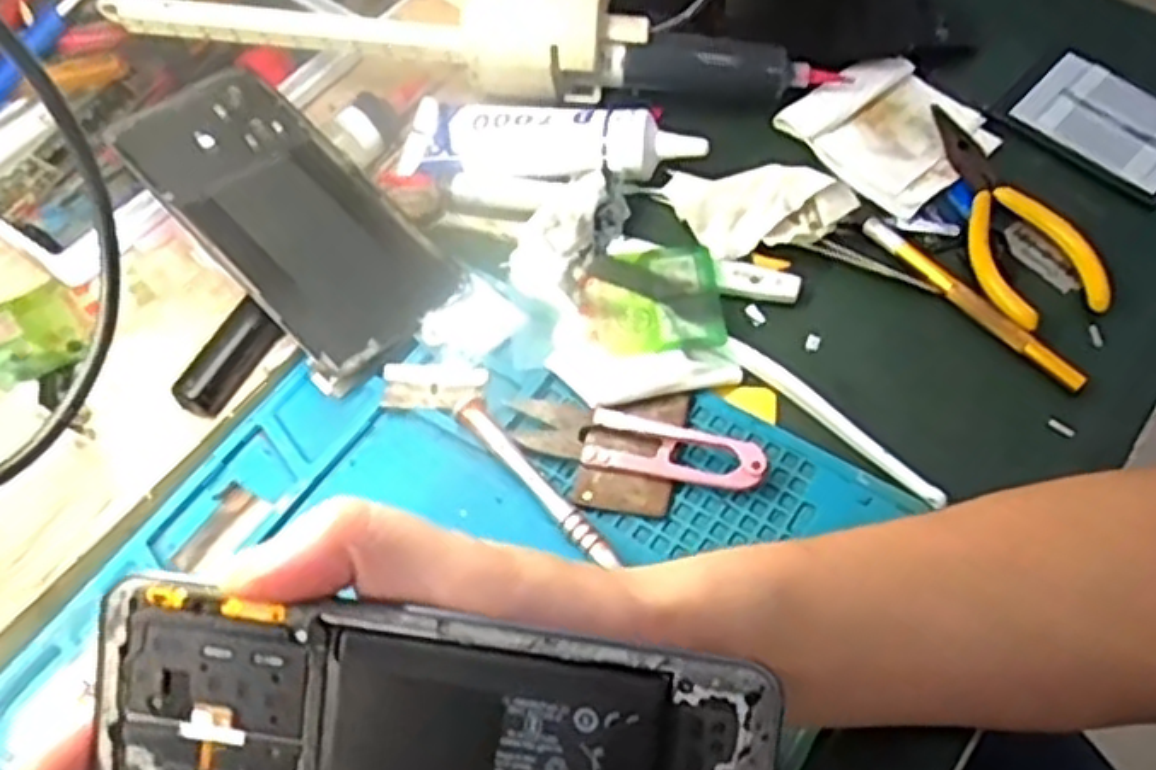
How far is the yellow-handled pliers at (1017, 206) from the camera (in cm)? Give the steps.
Opposite edges: (934, 105), (1104, 314)
Real size across the view ≈ 12.0 cm
Apparent size = √((1104 − 934)² + (314 − 105)²) = 269 px
Focal length ≈ 1000 px
Distance from the camera = focal length × real size ÷ apparent size = 1000 × 12.0 ÷ 269 = 44.6 cm
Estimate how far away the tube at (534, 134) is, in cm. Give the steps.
Opposite edges: (405, 136), (709, 144)
Real size across the view ≈ 13.6 cm
Apparent size = √((709 − 405)² + (144 − 136)²) = 304 px
Distance from the camera = focal length × real size ÷ apparent size = 1000 × 13.6 ÷ 304 = 44.7 cm
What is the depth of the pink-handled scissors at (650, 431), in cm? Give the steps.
Opposite edges: (516, 410), (767, 458)
Real size across the view ≈ 9.8 cm
Apparent size = √((767 − 516)² + (458 − 410)²) = 256 px
Distance from the camera = focal length × real size ÷ apparent size = 1000 × 9.8 ÷ 256 = 38.3 cm
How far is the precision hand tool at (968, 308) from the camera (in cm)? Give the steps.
Opposite edges: (862, 223), (1084, 388)
Real size across the view ≈ 11.6 cm
Apparent size = √((1084 − 862)² + (388 − 223)²) = 277 px
Distance from the camera = focal length × real size ÷ apparent size = 1000 × 11.6 ÷ 277 = 41.9 cm
